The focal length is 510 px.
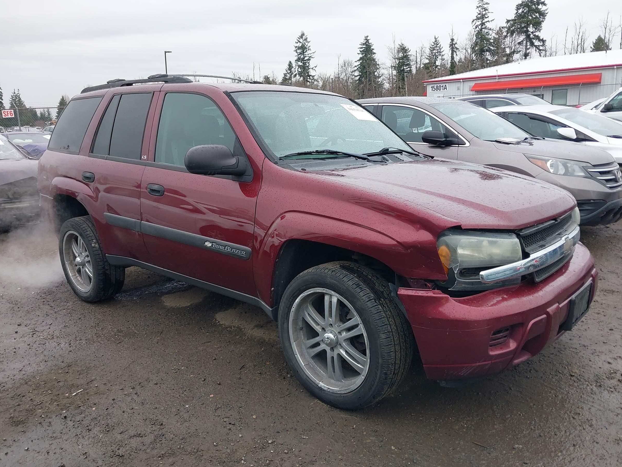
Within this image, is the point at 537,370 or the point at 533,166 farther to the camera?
the point at 533,166

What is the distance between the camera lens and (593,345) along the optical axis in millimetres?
3541

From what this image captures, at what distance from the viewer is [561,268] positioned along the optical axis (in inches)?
114

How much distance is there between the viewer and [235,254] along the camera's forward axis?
3243mm

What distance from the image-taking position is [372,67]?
2029 inches

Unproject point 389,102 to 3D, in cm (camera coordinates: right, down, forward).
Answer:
(104, -173, 674)

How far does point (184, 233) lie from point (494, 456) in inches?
92.1

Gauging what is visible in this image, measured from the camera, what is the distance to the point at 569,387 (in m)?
3.02

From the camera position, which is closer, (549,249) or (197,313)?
(549,249)

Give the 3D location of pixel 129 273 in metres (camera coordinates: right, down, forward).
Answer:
(-1.98, 0.43, 5.58)

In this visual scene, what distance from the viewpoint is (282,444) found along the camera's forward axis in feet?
8.45

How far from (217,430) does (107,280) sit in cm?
227

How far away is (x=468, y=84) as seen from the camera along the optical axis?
34.7 metres

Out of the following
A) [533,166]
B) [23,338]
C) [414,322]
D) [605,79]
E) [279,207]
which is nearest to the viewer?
[414,322]

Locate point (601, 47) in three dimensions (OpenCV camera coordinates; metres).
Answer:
(31.84, -20.36, 55.49)

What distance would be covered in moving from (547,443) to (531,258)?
933 mm

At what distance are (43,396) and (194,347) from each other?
39.3 inches

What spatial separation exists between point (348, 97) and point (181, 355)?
2593 millimetres

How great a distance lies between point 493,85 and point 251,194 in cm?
3338

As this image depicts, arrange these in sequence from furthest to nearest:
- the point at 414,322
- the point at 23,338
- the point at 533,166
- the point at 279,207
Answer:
the point at 533,166 → the point at 23,338 → the point at 279,207 → the point at 414,322

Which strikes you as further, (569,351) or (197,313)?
(197,313)

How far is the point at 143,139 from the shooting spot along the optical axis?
3.92 meters

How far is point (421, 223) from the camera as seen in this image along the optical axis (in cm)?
245
